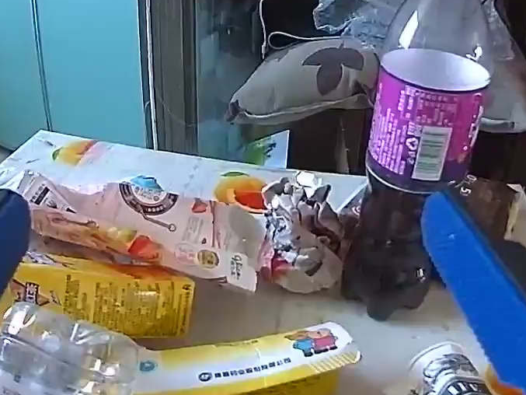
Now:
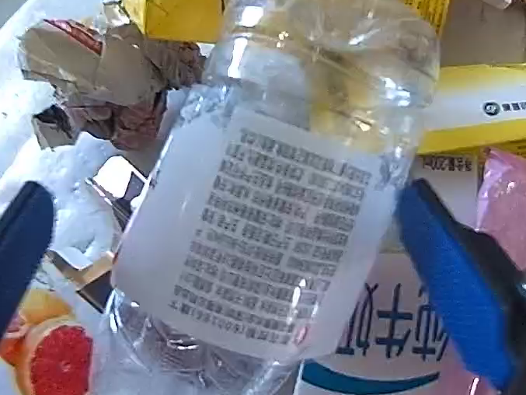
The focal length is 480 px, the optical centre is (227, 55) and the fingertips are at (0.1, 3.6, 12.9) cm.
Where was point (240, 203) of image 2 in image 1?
out of view
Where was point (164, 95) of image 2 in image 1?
out of view
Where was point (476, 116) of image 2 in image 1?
[192, 382]
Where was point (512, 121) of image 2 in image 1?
[221, 385]
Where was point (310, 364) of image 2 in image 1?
out of view
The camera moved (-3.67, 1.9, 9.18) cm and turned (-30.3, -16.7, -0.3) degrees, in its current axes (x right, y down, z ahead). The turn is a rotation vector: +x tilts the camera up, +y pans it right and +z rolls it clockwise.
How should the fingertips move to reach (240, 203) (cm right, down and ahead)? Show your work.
In image 1: out of view, so can't triangulate
Depth ≈ 9.2 cm
Right of the camera ≈ 0.3 cm
Down from the camera ≈ 3.0 cm
From the fingertips = (right, down, depth) − fingertips = (0.3, 3.0, 9.2) − (0.1, 3.6, 12.9) = (0.2, -0.6, -3.7) cm
Would closing now pinch that exact spot? maybe
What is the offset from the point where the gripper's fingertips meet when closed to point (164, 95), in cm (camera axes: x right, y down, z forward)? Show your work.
In image 1: out of view, so can't triangulate
Depth ≈ 19.7 cm
Right of the camera = (x − centre x) × depth / focal length = (164 − 227) × 19.7 / 480 = -2.6 cm
Down from the camera = (y − centre y) × depth / focal length = (95 − 55) × 19.7 / 480 = 1.6 cm
From the fingertips = (right, down, depth) − fingertips = (-2.6, 1.6, 19.7) − (0.1, 3.6, 12.9) = (-2.7, -2.0, 6.8) cm
Would closing now pinch that exact spot? no
